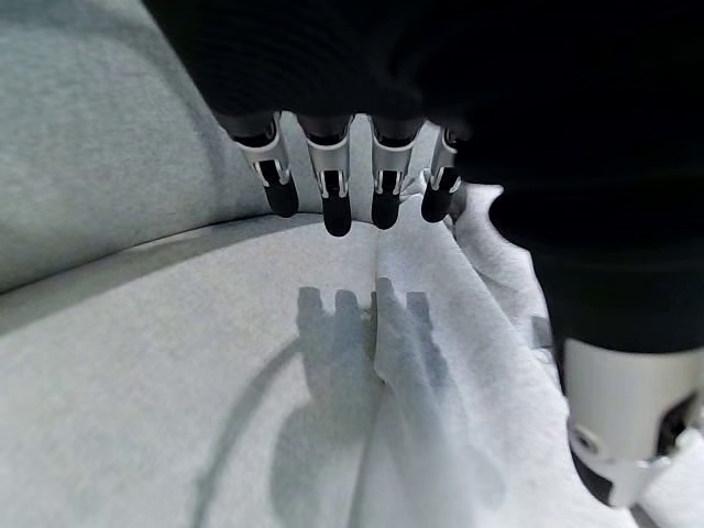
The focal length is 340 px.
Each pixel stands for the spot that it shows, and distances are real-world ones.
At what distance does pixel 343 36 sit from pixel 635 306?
63mm

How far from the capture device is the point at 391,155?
13.4 cm

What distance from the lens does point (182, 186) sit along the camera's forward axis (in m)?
0.185

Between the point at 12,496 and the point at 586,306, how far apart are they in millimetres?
160

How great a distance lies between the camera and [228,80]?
0.067 meters

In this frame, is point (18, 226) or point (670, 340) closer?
point (670, 340)

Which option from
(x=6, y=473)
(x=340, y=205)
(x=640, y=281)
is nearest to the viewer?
(x=640, y=281)

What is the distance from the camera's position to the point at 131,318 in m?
0.153

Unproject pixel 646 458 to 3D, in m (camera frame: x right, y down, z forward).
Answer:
(0.058, 0.036, 0.070)

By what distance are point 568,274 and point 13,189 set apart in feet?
0.585

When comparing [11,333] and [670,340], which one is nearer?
[670,340]

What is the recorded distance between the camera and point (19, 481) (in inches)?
4.06

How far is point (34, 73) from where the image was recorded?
0.358 feet

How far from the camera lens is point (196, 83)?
0.070 metres

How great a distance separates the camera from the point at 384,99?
0.221ft

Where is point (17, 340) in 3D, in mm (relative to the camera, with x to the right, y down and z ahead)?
(-130, 22, 130)

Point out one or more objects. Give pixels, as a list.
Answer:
- cloth (440, 329)

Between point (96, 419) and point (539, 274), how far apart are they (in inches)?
5.80
